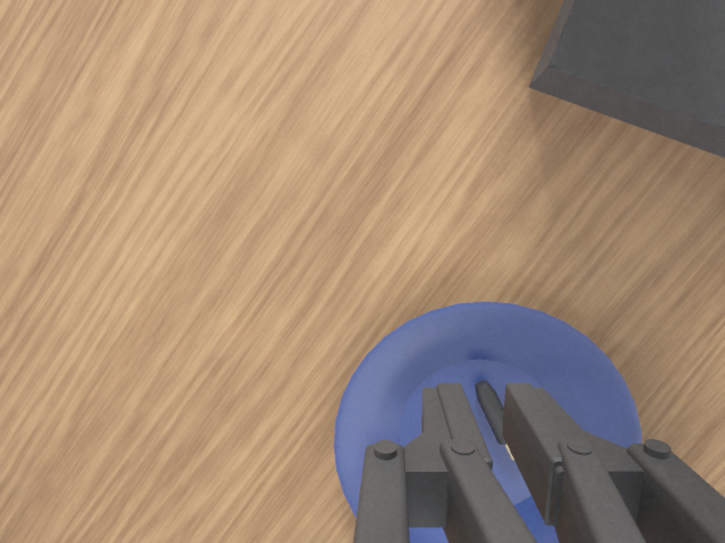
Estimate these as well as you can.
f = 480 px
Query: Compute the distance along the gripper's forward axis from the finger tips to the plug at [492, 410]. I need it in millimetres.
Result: It's 101mm.
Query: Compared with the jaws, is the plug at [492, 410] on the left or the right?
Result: My answer: right.
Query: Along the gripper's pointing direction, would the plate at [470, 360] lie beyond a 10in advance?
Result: no
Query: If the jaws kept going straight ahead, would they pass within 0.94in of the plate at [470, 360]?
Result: no
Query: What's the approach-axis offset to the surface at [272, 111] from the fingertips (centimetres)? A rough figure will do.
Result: 14cm more.
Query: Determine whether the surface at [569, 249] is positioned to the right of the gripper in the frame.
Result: yes
